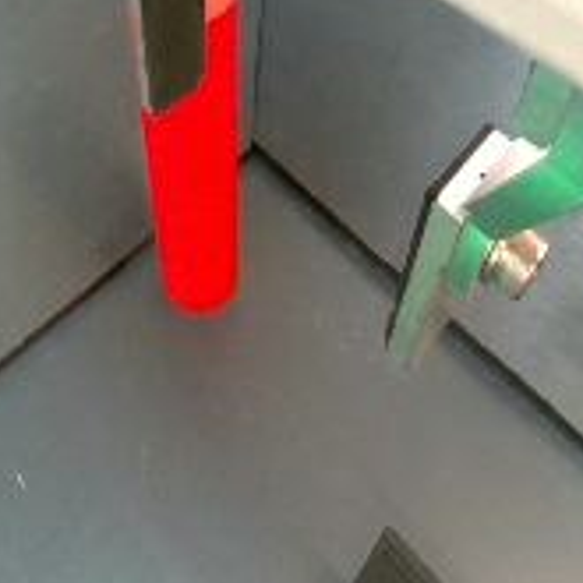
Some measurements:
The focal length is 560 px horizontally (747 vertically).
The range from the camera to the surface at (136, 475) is 11.5in.
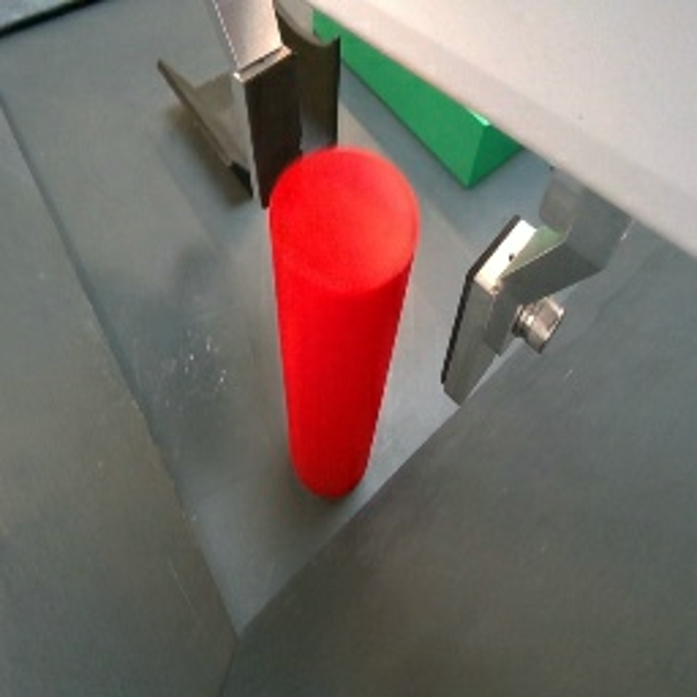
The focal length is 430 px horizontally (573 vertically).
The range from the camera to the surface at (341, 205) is 5.5in.
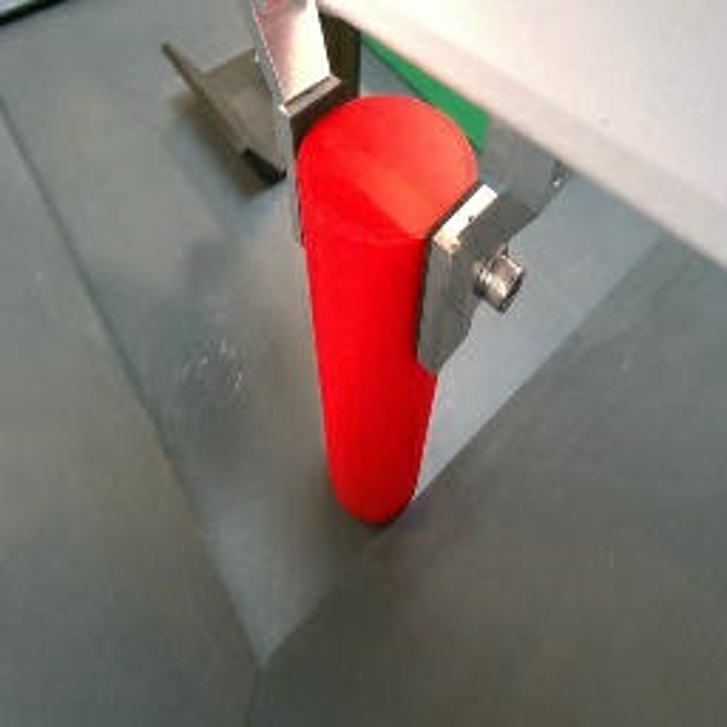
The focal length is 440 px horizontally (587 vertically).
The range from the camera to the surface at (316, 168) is 4.8in.
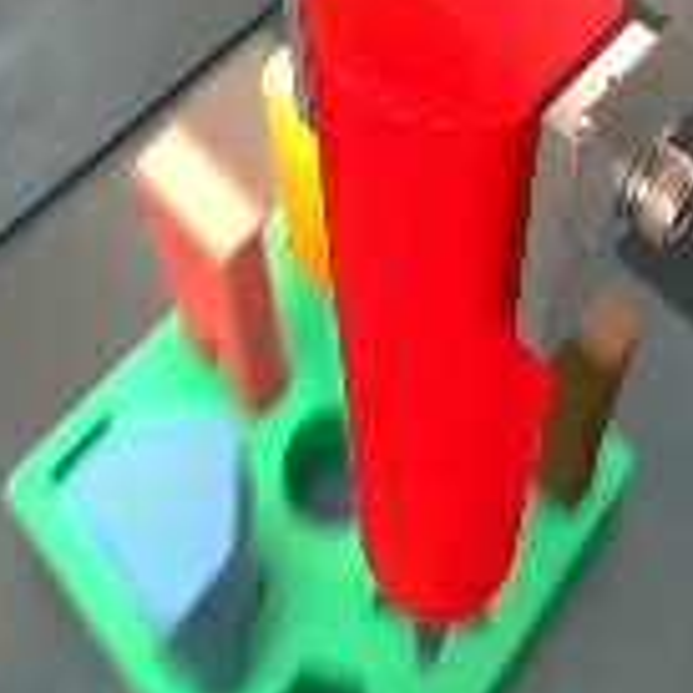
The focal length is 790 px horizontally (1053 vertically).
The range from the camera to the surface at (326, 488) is 17.8in.
